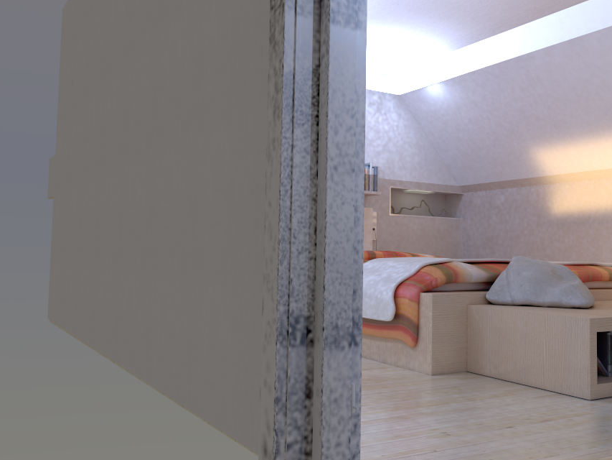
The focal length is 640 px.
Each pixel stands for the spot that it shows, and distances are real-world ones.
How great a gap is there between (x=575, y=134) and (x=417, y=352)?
3.38m

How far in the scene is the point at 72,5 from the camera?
4.57 m

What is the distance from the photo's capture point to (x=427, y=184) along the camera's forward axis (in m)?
6.79

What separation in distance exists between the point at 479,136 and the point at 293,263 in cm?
533

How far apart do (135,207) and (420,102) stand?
4265mm

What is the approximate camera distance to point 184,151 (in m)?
2.34

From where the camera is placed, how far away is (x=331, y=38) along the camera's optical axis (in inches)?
51.7

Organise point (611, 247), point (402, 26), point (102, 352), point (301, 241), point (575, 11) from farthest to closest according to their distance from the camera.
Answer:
point (611, 247), point (402, 26), point (575, 11), point (102, 352), point (301, 241)

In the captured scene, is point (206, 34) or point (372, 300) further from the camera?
point (372, 300)

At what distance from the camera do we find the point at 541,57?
5096mm

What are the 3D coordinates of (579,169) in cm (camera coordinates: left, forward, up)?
(-246, 565, 54)

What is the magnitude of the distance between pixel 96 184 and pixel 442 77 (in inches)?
144

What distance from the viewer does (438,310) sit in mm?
2853

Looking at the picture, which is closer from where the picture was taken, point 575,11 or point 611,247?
point 575,11

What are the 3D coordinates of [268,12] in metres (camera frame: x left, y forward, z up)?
(0.10, 1.76, 0.61)

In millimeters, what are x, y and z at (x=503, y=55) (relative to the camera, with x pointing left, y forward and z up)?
(-1680, 5347, 1481)

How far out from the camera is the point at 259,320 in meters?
1.74

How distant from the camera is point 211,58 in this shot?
2.13m

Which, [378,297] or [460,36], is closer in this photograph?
[378,297]

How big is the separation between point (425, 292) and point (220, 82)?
1.42m

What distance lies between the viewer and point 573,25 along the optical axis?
471 cm

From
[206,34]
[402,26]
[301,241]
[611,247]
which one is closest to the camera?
[301,241]

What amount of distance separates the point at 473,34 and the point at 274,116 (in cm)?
441
